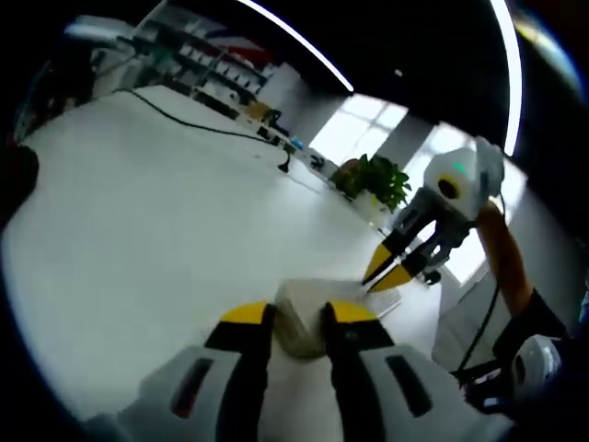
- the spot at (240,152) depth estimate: 44.3 cm
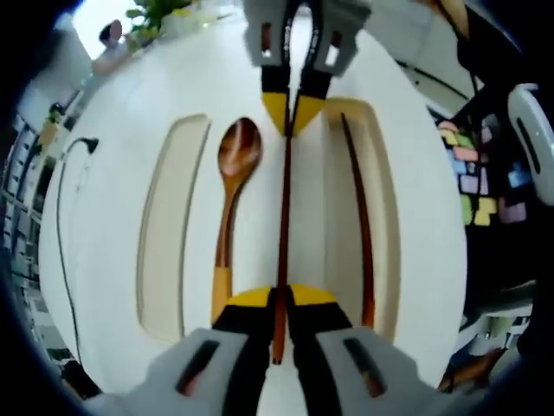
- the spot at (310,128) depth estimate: 16.3 cm
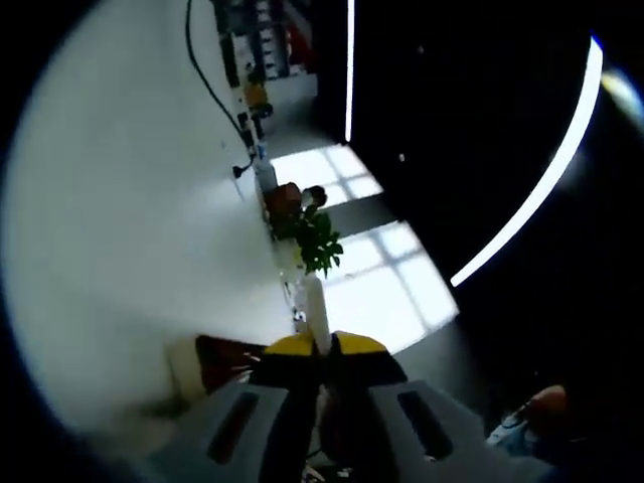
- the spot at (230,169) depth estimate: 46.0 cm
